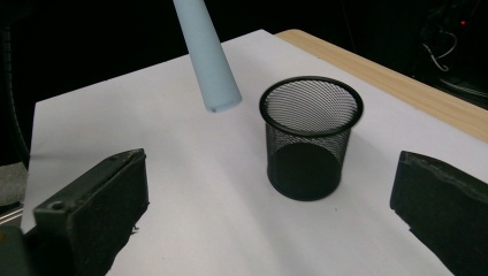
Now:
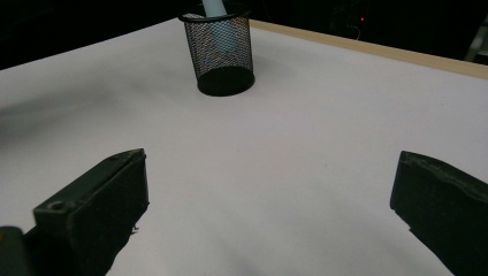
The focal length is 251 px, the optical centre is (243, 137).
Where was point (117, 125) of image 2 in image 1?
[170, 220]
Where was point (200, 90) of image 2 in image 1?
[271, 181]
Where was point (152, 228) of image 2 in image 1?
out of view
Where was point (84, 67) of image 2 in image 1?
[143, 101]
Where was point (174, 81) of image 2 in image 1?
[238, 152]
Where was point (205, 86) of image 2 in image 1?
[277, 184]
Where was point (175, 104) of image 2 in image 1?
[238, 198]
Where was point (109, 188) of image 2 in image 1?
on the gripper
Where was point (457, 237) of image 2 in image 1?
on the gripper
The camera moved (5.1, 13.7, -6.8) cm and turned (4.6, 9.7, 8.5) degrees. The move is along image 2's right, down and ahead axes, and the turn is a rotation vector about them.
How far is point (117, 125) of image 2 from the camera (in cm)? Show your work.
Same point in image 1: (170, 220)
Lens distortion: small
Corrected for the turn = (170, 220) rotated by (-4.6, -9.7, -8.5) degrees = (134, 264)
Disparity in y = 264 − 125 = 139 px
Pixels from centre = 264 − 137 = 127 px
Depth = (focal length × move down − pixels from centre × move ahead) ÷ disparity = (251 × 13.7 − 127 × (-6.8)) ÷ 139 = (3438.7 − (-863.6)) ÷ 139 = 4302.3 ÷ 139 = 31.0 cm
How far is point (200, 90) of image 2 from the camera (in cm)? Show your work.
Same point in image 1: (271, 181)
Lens distortion: small
Corrected for the turn = (271, 181) rotated by (-4.6, -9.7, -8.5) degrees = (236, 200)
Disparity in y = 200 − 90 = 110 px
Pixels from centre = 200 − 137 = 63 px
Depth = (focal length × move down − pixels from centre × move ahead) ÷ disparity = (251 × 13.7 − 63 × (-6.8)) ÷ 110 = (3438.7 − (-428.4)) ÷ 110 = 3867.1 ÷ 110 = 35.2 cm
